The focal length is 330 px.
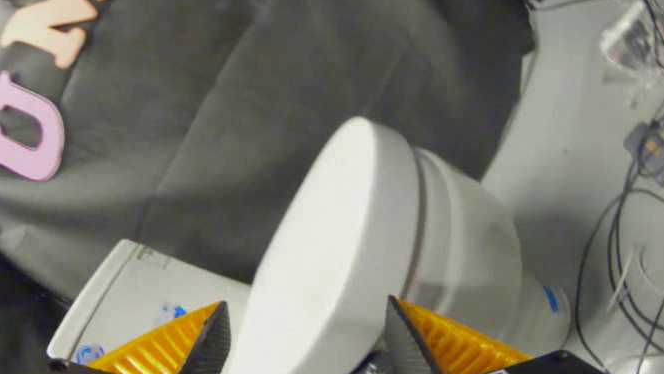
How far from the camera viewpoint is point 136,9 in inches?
21.87

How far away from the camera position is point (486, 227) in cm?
22.1

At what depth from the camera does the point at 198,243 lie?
0.741 m

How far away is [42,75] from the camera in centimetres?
52.7

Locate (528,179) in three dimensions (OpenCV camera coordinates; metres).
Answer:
(0.414, -0.015, 0.602)

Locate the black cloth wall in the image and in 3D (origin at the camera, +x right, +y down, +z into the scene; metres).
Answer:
(283, 56), at (-0.104, -0.330, 0.665)

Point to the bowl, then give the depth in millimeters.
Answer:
(478, 256), 204 millimeters

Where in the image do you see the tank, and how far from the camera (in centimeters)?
(128, 301), 42.8 centimeters

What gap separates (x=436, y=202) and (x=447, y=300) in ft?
0.244

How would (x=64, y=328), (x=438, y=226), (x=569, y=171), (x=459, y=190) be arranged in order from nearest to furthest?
(x=438, y=226)
(x=459, y=190)
(x=64, y=328)
(x=569, y=171)

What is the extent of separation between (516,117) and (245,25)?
0.696 metres

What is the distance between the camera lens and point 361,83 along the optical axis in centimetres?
69.8

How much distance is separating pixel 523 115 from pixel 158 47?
34.65 inches

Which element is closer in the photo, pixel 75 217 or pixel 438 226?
pixel 438 226

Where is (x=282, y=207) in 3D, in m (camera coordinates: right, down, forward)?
(-0.113, 0.054, 0.745)

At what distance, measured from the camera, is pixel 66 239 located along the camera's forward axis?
2.230 ft

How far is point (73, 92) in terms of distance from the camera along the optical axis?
1.905ft

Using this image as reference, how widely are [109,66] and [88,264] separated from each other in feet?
1.992

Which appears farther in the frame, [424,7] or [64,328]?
[424,7]

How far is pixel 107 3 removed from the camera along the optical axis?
521 mm
